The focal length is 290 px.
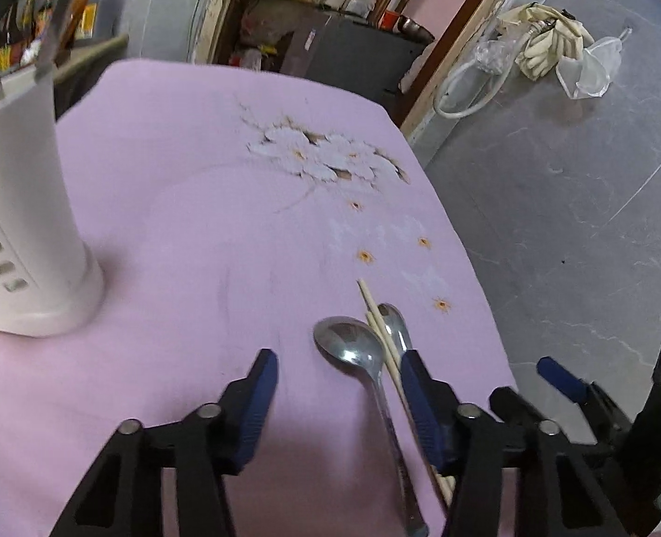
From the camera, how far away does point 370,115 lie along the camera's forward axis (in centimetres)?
41.4

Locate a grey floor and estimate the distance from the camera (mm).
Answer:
(576,219), 464 mm

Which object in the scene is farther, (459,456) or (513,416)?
(513,416)

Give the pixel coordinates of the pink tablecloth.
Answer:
[204, 191]

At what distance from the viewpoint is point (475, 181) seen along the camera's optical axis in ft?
2.53

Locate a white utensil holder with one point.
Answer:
(23,210)

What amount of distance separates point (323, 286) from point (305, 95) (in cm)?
33.8

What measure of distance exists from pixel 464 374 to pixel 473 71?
883 mm

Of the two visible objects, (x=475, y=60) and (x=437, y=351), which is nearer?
(x=437, y=351)

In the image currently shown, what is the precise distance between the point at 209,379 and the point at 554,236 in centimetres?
72.5

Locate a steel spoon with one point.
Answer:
[367, 364]

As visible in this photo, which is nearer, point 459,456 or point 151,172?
point 459,456

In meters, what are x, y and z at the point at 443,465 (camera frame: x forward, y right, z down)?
(0.061, 0.032, 0.055)

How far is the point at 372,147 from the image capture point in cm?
35.0

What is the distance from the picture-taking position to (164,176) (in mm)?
195

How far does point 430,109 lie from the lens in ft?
2.65

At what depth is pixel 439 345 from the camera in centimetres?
19.6

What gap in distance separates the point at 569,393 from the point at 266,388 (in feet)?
0.76

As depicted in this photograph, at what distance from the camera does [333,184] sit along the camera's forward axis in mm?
267

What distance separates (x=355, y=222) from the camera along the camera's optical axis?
235mm

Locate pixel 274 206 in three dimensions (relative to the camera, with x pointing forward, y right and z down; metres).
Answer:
(0.213, -0.043, -0.047)
